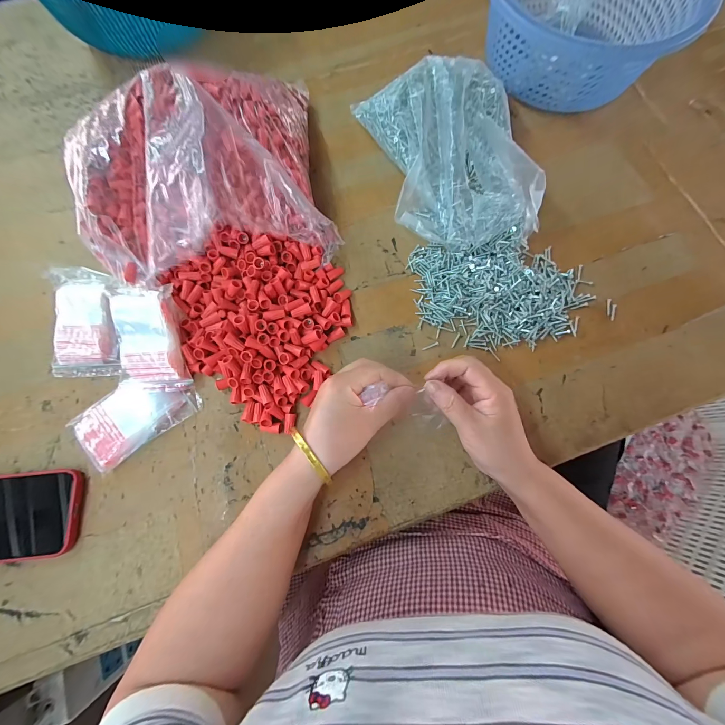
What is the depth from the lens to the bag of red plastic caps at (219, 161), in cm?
37.3
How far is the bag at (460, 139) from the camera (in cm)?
40.1
